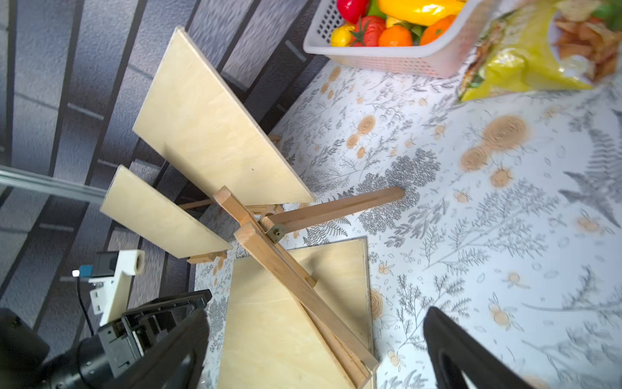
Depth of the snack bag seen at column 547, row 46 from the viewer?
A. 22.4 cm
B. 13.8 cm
A
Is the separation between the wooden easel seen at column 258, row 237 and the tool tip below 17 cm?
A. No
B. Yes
B
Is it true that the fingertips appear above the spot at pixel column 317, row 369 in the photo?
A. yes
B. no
A
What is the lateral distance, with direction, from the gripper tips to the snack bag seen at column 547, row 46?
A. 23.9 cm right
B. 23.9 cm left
A
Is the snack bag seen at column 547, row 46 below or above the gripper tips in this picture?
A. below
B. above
B
